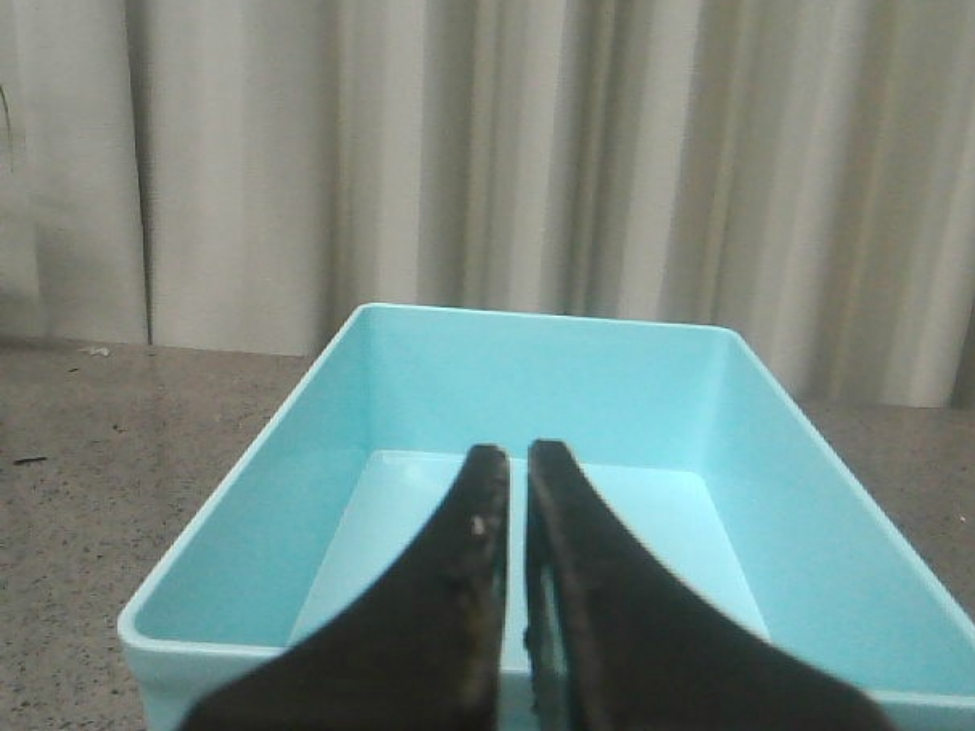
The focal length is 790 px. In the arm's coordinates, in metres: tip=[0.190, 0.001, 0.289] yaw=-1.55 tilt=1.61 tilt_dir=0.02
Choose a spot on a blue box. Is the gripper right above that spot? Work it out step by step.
Blue box: pixel (687, 437)
Where the gripper would land: below the image
Gap right in the image ≈ 0.141 m
Gap up in the image ≈ 0.364 m
Image right, in the arm's axes = (cos(yaw), sin(yaw)) = (cos(-1.55), sin(-1.55)) = (0.021, -1.000)
Image up, in the arm's axes = (-sin(yaw), cos(yaw)) = (1.000, 0.021)
Move = gap right × image right + gap up × image up = 0.141 × (0.021, -1.000) + 0.364 × (1.000, 0.021) = (0.367, -0.133) m
Target = tip + move = (0.190, 0.001) + (0.367, -0.133) = (0.557, -0.132) m
Distance to move = √(0.367² + (-0.133)²) = 0.390 m
Lined up (within 0.02 m)? 0.390 ≥ 0.02, so no
